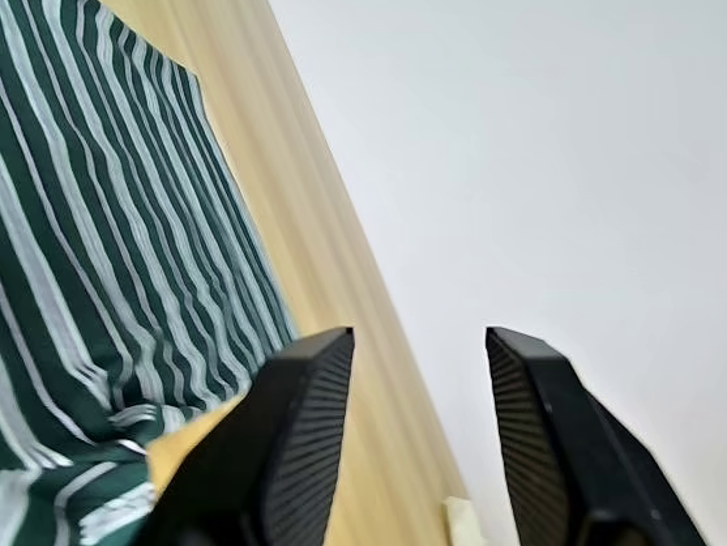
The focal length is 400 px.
Input: Judging from the image, how far is point [139, 82] from point [45, 3] in cm? Just the number.
Output: 7.3
Input: I want to know how far point [464, 16] is from the camera. Answer in cm. Just the number.
Output: 62.9
Input: does point [448, 448] exceed 160cm in distance from the camera
Output: Nope.
Input: Looking at this photo, what's the depth of point [28, 240] in cm? Just the number.
Output: 18.3
Input: point [45, 3] or point [563, 93] nearer to camera
Output: point [45, 3]
Input: Compute the depth of point [574, 259] in camera coordinates. Answer in cm. Just the number.
Output: 60.4
Input: what is distance of point [139, 82] to the camera
Answer in cm. Just the number.
Output: 32.0
